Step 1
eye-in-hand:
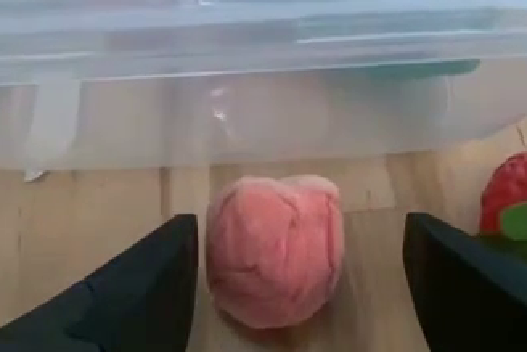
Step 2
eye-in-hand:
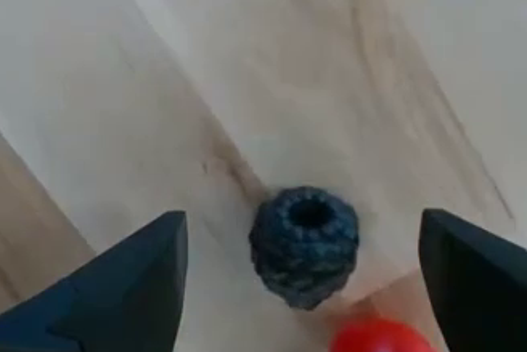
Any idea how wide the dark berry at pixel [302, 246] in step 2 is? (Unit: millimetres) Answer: 22
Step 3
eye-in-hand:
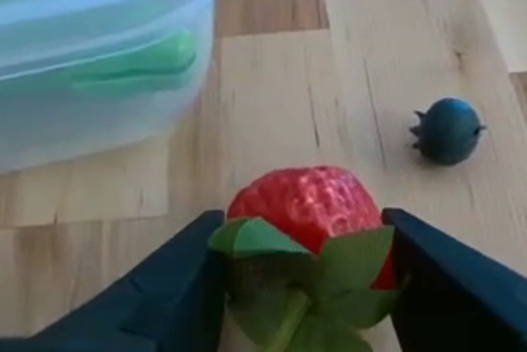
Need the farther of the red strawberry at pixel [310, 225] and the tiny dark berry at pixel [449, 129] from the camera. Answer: tiny dark berry
